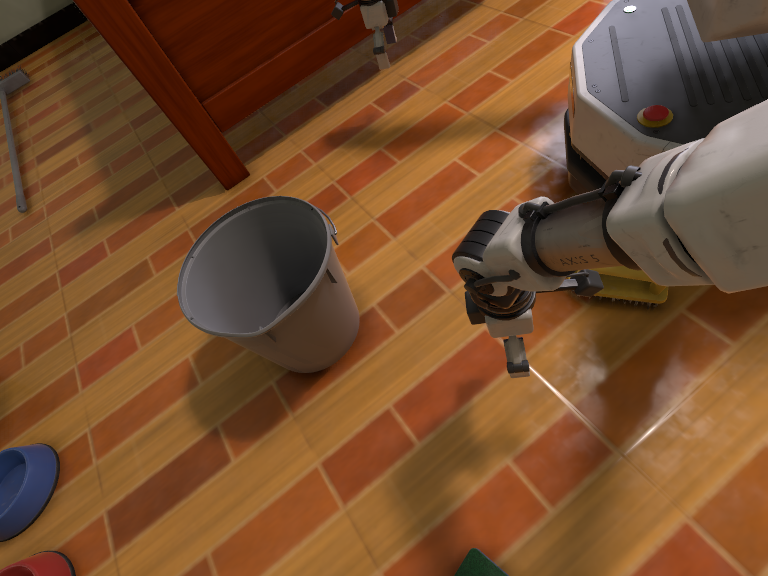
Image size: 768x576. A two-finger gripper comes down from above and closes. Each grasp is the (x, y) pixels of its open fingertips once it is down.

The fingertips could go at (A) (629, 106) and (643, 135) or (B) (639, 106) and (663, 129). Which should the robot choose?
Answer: B

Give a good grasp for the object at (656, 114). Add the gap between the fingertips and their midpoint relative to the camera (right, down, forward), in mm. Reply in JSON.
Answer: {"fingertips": [[634, 115], [676, 117]], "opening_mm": 56, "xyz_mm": [411, -259, 635]}

